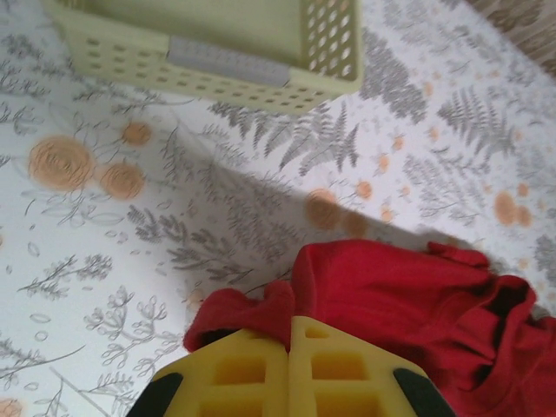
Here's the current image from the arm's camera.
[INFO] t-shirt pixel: (391, 287)
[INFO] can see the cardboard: no
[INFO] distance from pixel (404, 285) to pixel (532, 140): 14.4 inches
